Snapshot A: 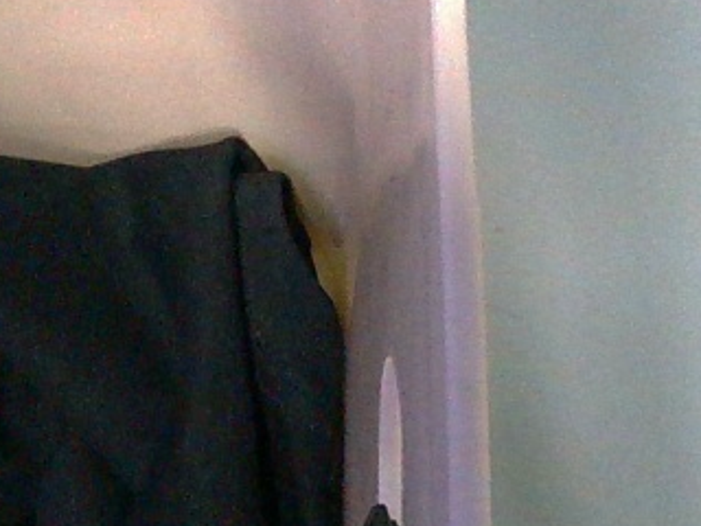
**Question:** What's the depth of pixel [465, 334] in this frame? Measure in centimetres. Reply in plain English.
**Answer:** 7.2 centimeters from the camera.

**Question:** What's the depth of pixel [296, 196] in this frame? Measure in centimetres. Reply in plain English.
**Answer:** Somewhere near 22.6 centimeters.

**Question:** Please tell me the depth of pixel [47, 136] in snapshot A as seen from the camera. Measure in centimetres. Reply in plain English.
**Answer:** Its depth is about 23.9 centimeters.

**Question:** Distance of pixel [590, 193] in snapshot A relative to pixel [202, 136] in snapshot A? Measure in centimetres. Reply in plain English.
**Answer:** Straight line: 19.6 centimeters.

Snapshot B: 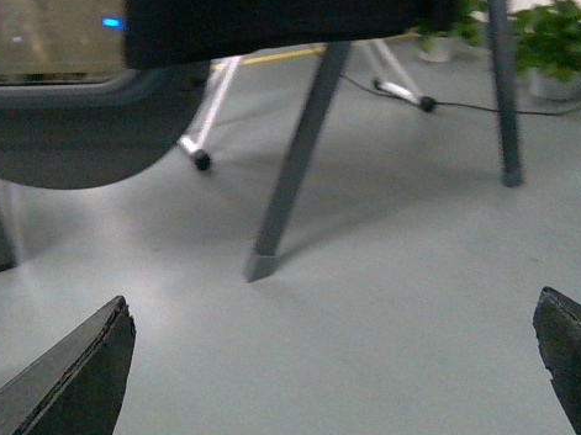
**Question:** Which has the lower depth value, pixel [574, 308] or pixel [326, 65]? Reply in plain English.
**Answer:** Should be pixel [574, 308].

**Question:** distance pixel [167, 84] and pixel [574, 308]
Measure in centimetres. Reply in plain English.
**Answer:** Straight line: 48.9 centimeters.

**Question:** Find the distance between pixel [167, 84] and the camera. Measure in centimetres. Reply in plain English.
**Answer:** Roughly 51.5 centimeters from the viewpoint.

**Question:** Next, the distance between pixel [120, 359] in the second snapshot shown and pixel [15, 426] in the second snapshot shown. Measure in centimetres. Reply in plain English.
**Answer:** I get 2.8 centimeters.

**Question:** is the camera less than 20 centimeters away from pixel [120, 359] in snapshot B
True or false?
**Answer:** true

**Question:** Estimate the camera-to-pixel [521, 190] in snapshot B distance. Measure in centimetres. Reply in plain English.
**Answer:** 118.6 centimeters or so.

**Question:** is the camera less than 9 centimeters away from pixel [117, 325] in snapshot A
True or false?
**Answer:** false

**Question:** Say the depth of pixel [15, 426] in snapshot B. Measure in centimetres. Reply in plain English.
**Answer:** 6.6 centimeters or so.

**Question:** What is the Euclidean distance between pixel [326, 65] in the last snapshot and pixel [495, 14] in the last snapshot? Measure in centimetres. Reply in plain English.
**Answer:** About 39.3 centimeters.

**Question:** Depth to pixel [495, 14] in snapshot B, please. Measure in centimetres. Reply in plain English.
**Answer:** 86.4 centimeters, roughly.

